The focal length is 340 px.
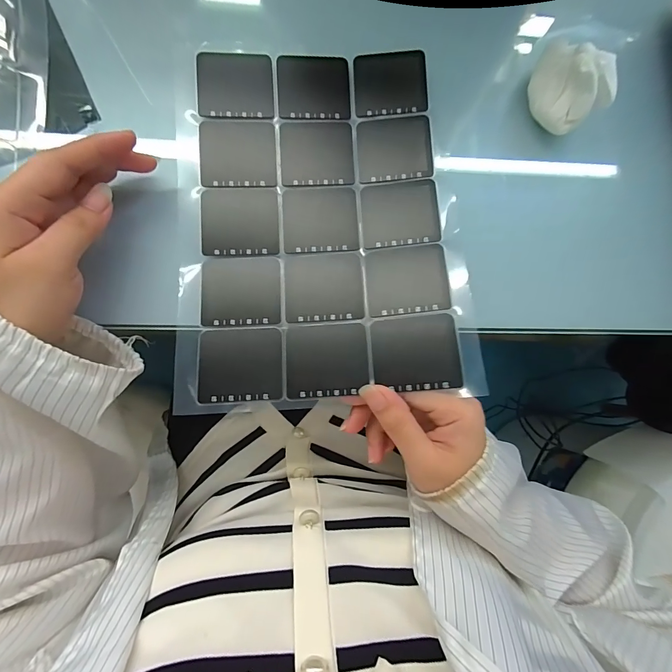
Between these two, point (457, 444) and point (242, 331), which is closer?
point (457, 444)

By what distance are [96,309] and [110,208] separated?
71 millimetres

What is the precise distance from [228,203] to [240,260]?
0.04 m

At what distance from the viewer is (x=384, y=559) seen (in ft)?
0.70

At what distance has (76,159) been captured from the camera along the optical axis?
0.651 ft

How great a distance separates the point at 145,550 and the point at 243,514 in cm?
6.9

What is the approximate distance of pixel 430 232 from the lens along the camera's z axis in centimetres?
24.9

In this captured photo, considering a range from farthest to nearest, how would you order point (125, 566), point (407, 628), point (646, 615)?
point (646, 615), point (125, 566), point (407, 628)

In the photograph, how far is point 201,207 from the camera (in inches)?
9.88

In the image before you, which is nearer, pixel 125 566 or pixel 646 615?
pixel 125 566

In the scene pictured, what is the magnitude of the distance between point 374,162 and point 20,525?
0.35m

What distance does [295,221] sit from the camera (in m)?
0.26

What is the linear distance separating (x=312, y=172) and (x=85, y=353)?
0.715 feet

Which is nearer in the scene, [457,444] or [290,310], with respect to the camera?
[457,444]

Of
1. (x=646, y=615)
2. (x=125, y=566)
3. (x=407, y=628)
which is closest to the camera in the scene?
(x=407, y=628)

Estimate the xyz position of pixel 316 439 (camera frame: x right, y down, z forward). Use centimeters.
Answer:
(-1.8, 9.7, 32.1)

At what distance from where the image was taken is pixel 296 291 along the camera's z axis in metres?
0.25

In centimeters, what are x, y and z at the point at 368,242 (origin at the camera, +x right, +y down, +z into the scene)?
(2.4, -6.9, 25.4)

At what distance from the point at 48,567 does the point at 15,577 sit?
0.02 metres

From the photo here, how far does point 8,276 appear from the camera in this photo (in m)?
0.18

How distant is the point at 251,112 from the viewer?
25.9cm

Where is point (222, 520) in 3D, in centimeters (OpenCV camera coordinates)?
(-9.0, 14.7, 27.4)

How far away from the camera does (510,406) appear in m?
0.88
